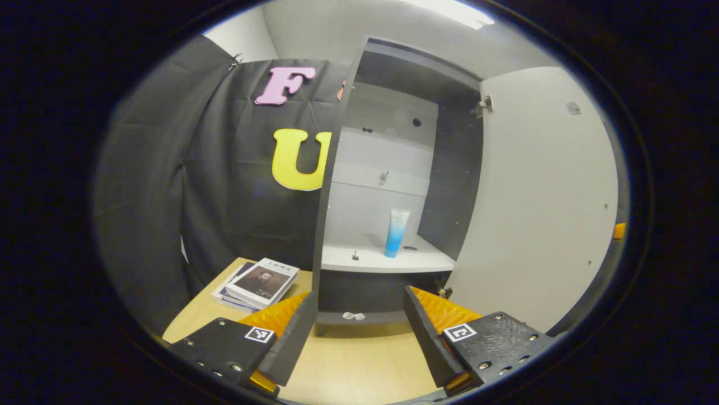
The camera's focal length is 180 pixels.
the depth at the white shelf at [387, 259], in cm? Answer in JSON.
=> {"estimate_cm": 41.0}
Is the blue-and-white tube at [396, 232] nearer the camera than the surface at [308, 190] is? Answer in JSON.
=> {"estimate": true}
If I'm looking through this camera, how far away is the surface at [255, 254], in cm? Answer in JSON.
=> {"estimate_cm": 84.1}
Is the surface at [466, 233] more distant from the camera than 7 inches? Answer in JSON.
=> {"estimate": true}
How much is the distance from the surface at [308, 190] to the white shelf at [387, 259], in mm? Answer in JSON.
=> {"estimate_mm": 603}
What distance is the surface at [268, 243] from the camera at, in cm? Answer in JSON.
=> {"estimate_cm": 85.3}
